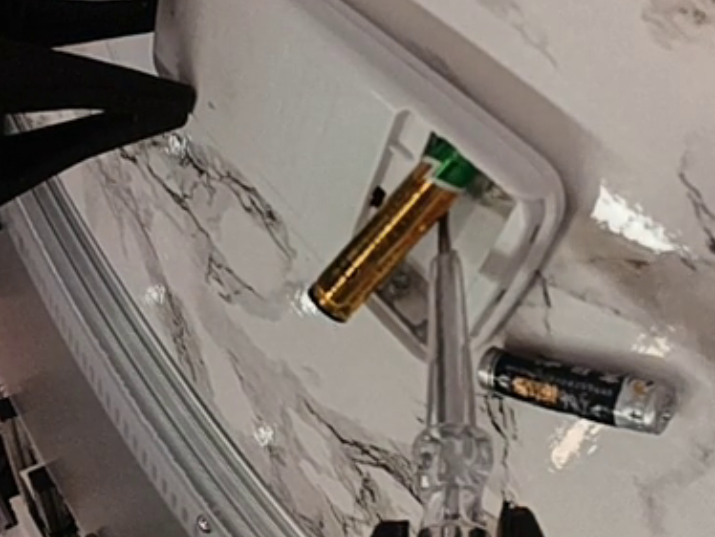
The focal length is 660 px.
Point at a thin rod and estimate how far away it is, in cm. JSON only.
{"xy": [448, 367], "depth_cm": 11.2}
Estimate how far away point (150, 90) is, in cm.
16.1
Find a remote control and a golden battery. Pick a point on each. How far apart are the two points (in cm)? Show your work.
Remote control: at (301, 121), depth ≈ 14.5 cm
Golden battery: at (379, 243), depth ≈ 12.8 cm
Gap in the image plane ≈ 3.3 cm
Depth gap = 14.5 − 12.8 = 1.7 cm
Straight-line distance = √(gap in the image plane² + depth gap²) = √(3.3² + 1.7²) = 3.7 cm
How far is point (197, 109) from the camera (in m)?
0.174
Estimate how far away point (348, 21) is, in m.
0.138
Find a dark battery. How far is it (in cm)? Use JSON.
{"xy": [576, 388], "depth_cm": 12.4}
